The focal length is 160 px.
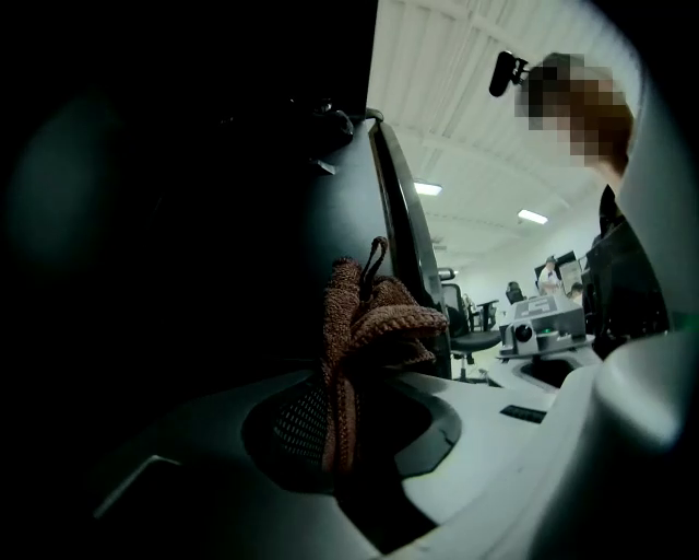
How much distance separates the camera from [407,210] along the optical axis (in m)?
0.185

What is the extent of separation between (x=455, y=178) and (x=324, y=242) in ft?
10.174

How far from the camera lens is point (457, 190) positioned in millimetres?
2449

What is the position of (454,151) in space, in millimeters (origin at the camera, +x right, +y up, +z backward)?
(1424, 1719, -1708)

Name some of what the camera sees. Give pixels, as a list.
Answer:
- cloth [369,323]

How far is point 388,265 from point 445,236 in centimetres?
459.1

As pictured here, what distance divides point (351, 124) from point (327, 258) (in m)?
0.207

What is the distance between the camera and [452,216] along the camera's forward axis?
3.152 m

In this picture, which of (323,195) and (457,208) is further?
(457,208)

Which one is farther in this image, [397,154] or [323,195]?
[397,154]

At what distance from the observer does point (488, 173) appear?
193.8 cm

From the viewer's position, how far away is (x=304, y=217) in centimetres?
15.4

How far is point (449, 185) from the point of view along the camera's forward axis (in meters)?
2.356

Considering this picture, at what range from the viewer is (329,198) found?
0.166 metres

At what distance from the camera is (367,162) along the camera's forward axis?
195 mm

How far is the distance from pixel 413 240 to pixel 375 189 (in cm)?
7.6

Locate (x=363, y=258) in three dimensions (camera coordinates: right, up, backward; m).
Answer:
(0.012, 0.017, -0.153)

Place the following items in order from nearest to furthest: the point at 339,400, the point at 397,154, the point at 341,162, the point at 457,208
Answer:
the point at 339,400 → the point at 341,162 → the point at 397,154 → the point at 457,208
